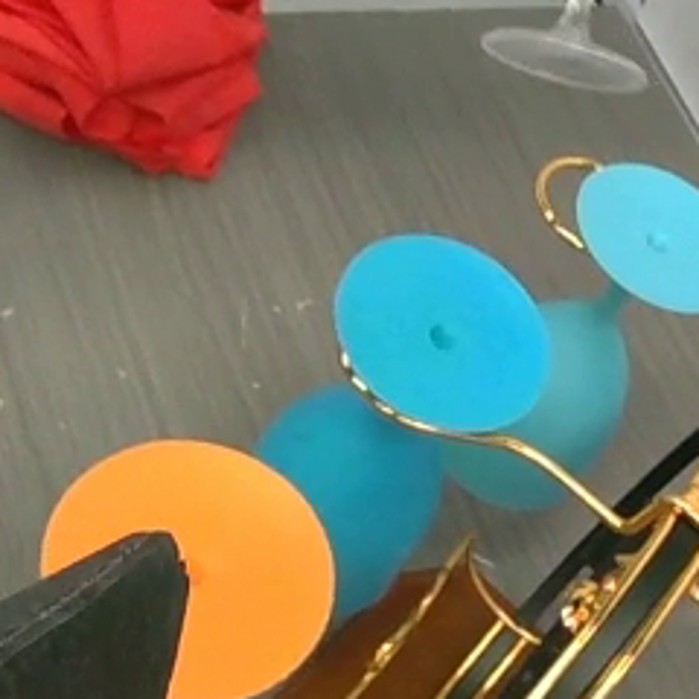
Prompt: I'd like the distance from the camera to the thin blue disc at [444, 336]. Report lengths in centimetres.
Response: 37.9 cm

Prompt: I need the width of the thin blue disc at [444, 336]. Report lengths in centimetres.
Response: 7.4 cm

